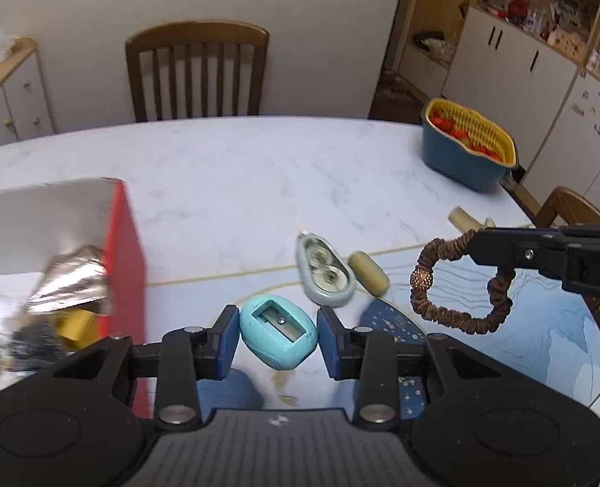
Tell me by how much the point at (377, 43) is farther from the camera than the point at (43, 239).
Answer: 0.893 metres
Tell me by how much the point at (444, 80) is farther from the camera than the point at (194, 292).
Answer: 1.980 metres
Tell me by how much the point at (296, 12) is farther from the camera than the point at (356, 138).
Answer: 0.430 metres
